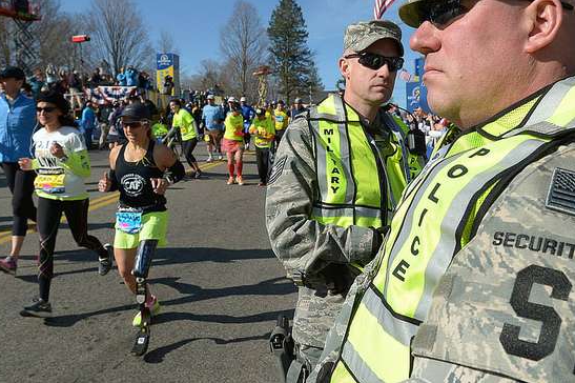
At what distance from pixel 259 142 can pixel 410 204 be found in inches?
419

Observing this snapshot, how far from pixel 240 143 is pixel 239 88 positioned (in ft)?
163

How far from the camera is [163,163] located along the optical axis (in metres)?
4.43

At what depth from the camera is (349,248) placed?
2082 millimetres

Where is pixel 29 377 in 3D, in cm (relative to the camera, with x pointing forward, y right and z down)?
(344, -179, 130)

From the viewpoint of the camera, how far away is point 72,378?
11.2 ft

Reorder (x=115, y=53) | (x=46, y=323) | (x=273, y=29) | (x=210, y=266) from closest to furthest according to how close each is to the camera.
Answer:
1. (x=46, y=323)
2. (x=210, y=266)
3. (x=115, y=53)
4. (x=273, y=29)

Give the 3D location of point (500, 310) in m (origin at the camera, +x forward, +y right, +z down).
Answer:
(0.65, 0.31, 0.17)

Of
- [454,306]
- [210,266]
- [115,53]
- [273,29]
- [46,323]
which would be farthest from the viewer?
[273,29]

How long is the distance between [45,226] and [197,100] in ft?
91.8

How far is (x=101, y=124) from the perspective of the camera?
2275 cm

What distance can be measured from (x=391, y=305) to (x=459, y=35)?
0.62m

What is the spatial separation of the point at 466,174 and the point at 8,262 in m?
5.67

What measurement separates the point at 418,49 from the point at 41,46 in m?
46.2

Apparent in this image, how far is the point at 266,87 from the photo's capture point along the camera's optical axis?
54922 millimetres

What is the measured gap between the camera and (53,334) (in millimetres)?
4106

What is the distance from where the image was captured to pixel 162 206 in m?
4.37

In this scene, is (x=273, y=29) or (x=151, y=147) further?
(x=273, y=29)

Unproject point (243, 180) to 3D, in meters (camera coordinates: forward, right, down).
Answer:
(12.34, -1.12, -0.29)

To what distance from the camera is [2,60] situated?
36518 millimetres

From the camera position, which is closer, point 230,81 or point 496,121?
point 496,121

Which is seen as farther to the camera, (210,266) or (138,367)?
(210,266)

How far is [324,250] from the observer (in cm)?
209
